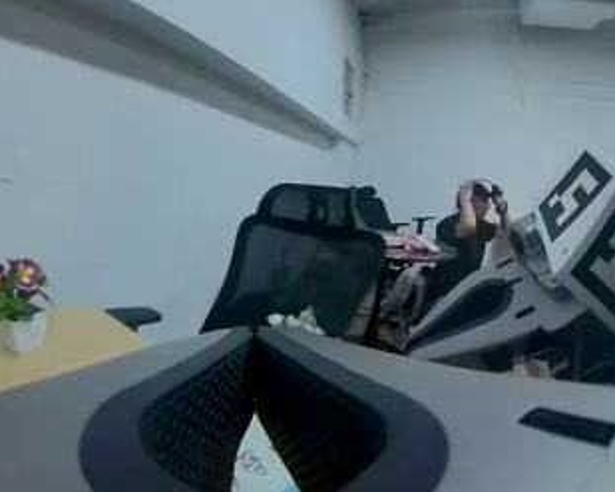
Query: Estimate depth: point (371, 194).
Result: 3323 mm.
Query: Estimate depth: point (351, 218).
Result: 941 mm.
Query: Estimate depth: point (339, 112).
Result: 2469 mm.
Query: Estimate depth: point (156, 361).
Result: 84 mm.
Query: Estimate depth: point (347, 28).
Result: 2458 mm.
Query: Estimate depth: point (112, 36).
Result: 622 mm.
